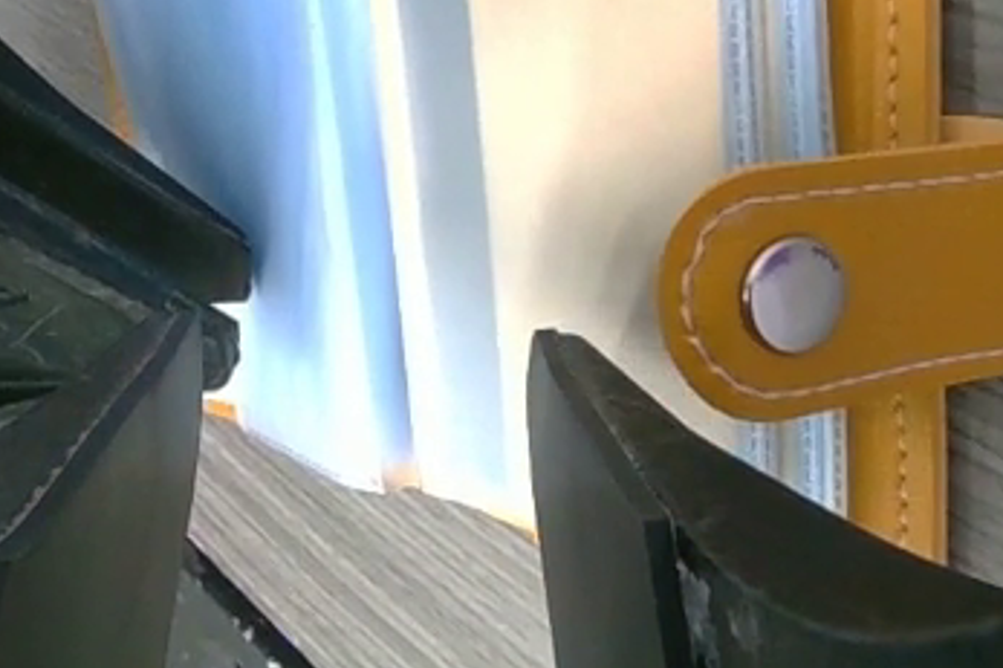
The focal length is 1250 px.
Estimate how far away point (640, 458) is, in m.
0.10
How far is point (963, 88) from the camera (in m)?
0.13
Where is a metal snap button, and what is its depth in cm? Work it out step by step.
Location: (790, 279)
Endpoints: (789, 351), (800, 238)
Size in pixels = √((800 − 789)² + (351 − 238)²) = 114 px
Real size ≈ 1.0 cm
Distance from the camera = focal length × real size / size in pixels = 1250 × 1.0 / 114 = 11.0 cm
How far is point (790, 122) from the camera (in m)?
0.13
